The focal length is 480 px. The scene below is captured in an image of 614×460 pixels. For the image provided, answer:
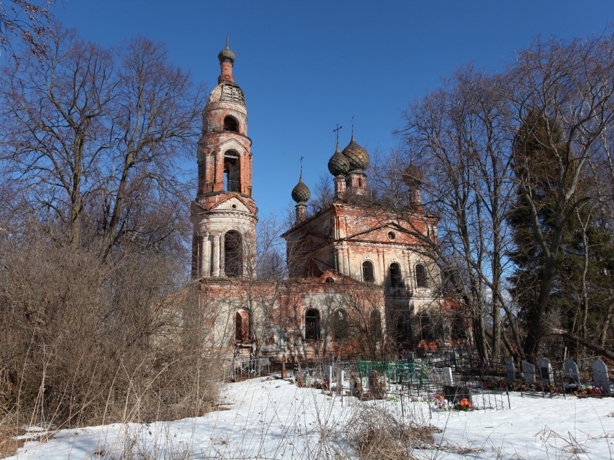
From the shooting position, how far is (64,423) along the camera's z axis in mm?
8307

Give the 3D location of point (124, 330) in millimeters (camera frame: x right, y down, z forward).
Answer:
(-3803, 2102, 9859)

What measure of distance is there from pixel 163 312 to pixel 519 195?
1401 centimetres

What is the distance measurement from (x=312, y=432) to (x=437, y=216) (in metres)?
13.8

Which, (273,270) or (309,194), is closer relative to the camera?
(273,270)

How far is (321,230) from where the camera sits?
1187 inches

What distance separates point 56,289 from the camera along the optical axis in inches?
372

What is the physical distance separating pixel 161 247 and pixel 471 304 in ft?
38.2

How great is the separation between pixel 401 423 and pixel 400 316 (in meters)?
19.9

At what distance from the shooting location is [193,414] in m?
9.14

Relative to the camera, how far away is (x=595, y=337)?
16.8 m

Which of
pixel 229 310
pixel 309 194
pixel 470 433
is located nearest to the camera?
pixel 470 433

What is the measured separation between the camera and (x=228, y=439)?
6.21 meters

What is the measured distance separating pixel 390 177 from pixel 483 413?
390 inches

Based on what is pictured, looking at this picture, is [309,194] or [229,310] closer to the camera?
[229,310]

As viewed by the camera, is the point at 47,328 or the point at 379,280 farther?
the point at 379,280

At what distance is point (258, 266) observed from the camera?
2316 cm

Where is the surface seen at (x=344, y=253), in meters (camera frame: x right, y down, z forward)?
(2.17, 1.35, 28.00)

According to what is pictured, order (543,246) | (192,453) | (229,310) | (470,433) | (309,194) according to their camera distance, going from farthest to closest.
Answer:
1. (309,194)
2. (229,310)
3. (543,246)
4. (470,433)
5. (192,453)

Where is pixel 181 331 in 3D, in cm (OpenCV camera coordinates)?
(-329, 266, 1241)

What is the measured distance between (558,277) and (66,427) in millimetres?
18734

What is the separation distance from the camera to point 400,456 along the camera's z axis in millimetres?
5475

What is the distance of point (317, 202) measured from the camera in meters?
43.3
